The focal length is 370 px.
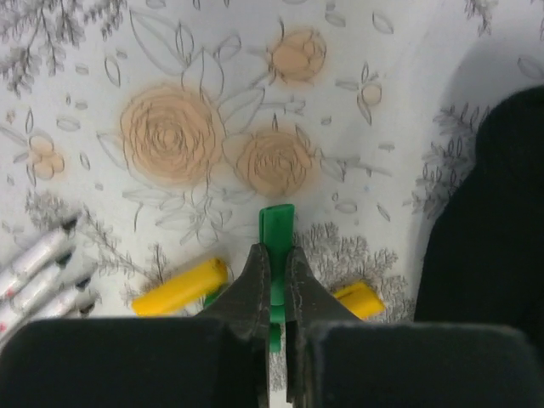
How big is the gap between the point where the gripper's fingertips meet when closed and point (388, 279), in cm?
5.0

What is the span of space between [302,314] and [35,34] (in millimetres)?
135

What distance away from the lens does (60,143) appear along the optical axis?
145 millimetres

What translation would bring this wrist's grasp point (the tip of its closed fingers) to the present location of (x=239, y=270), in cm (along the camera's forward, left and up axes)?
(1.0, 1.7, -1.0)

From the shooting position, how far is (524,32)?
125 mm

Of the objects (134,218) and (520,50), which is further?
(134,218)

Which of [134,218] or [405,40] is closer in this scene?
[405,40]

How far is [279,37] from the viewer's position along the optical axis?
130 mm

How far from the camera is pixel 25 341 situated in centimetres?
3.4

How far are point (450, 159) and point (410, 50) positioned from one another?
0.143ft

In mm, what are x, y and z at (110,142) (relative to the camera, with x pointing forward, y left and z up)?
(144, 62, 24)

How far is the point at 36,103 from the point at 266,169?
0.296 feet

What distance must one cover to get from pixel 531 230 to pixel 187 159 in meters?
0.122

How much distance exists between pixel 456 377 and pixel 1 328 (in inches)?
7.71

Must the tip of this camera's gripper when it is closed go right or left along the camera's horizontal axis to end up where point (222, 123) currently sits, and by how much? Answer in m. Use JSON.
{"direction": "left", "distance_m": 0.022}

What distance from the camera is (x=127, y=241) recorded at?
157 mm

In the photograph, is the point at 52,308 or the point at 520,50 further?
the point at 52,308

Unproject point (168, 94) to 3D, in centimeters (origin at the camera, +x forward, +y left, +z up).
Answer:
(13.8, 3.8, 4.0)

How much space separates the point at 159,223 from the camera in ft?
0.506

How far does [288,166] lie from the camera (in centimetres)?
14.4

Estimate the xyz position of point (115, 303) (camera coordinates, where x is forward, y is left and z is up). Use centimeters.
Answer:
(16.8, 7.1, -4.5)

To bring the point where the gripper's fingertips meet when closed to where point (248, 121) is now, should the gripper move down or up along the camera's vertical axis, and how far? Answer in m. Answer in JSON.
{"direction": "up", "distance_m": 0.050}

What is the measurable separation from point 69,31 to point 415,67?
0.124 meters

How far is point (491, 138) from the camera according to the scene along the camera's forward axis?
106mm

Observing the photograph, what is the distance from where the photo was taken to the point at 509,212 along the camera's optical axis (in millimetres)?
115
